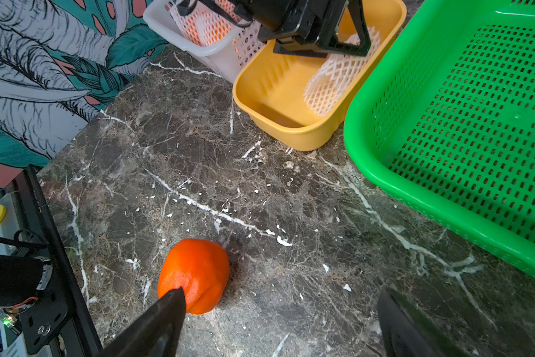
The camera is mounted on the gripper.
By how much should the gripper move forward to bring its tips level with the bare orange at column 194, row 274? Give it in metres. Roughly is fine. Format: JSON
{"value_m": 0.09}

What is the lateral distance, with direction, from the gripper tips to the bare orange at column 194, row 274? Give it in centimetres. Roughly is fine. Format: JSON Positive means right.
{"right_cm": -9}

